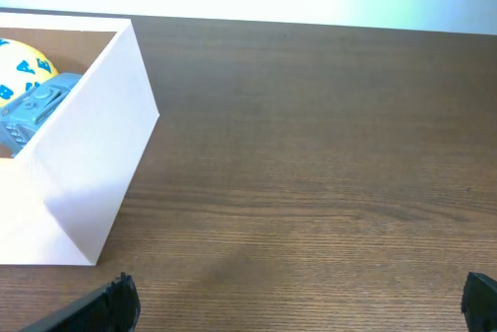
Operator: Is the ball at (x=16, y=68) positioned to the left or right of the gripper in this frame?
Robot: left
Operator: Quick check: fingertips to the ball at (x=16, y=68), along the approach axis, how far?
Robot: 19.7cm
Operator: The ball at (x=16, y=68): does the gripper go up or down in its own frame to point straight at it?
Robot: up
